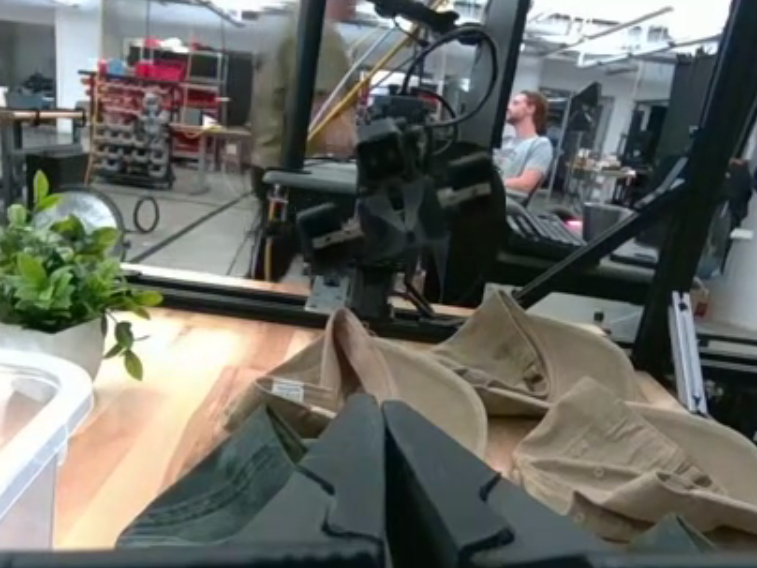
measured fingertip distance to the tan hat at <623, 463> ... 433 mm
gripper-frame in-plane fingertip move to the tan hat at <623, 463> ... 217 mm right; 212 mm down
